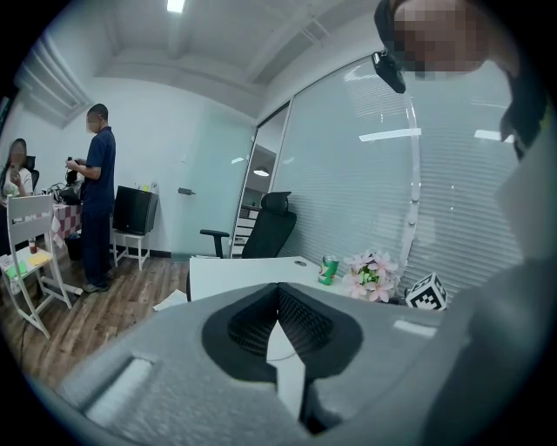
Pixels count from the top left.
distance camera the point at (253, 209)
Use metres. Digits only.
2.18

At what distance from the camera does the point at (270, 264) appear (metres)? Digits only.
0.60

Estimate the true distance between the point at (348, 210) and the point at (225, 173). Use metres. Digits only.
1.78

